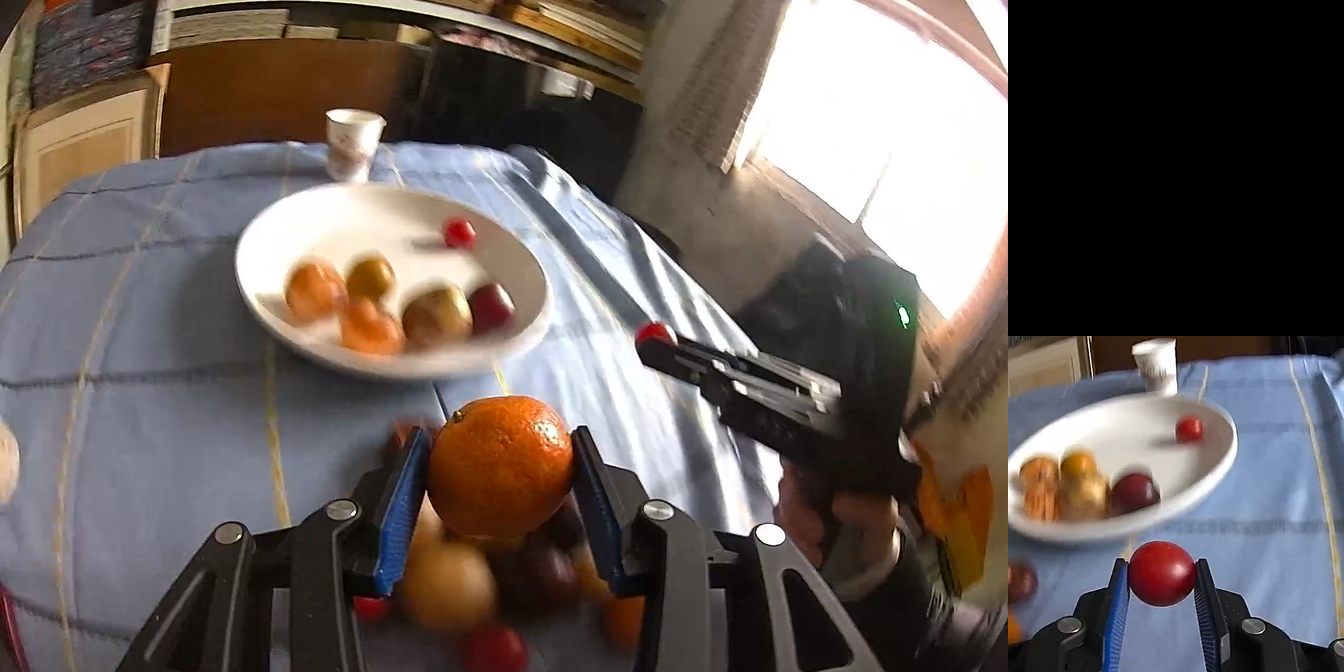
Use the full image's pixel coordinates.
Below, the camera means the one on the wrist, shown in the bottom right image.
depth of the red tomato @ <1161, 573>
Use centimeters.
11.4 cm.
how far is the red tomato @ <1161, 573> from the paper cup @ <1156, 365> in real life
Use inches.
16.5 in.
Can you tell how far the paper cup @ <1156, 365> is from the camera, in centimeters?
45.3 cm.
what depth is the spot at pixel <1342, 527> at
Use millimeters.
219 mm.
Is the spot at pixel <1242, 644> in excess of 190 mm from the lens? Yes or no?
No.
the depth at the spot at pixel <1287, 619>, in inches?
6.8 in.
